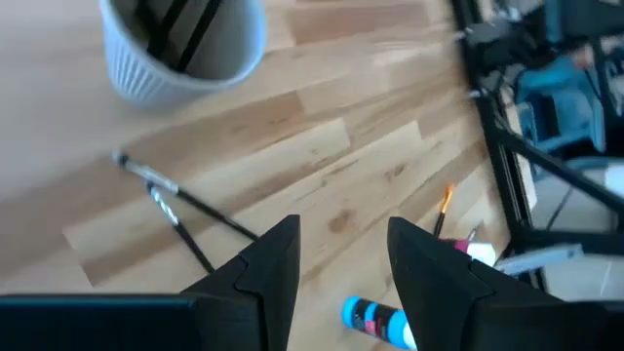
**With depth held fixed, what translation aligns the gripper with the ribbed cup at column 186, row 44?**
left: 9.4 cm, up: 6.8 cm

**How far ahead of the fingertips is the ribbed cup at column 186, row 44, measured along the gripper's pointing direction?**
12.7 cm

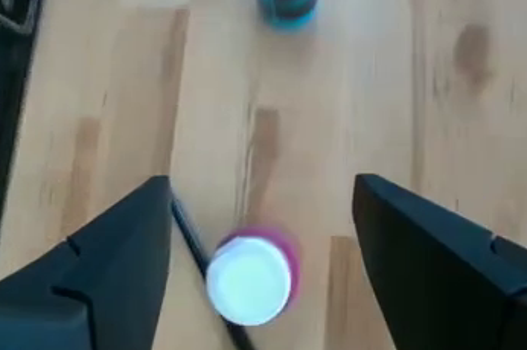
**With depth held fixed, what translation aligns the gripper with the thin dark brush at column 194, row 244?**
left: 2.6 cm, down: 10.2 cm

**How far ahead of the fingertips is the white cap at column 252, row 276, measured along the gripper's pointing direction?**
3.3 cm

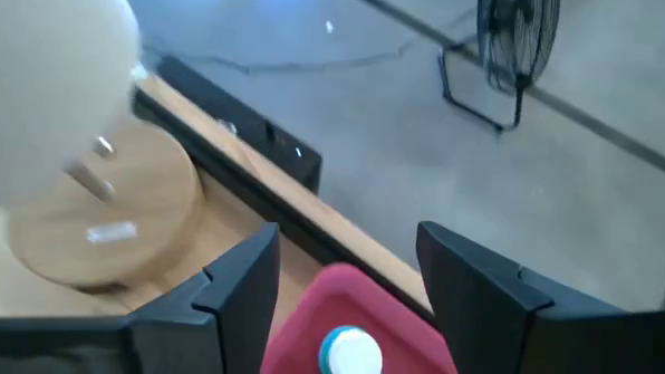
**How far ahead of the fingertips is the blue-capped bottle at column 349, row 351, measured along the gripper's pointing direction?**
4.7 cm

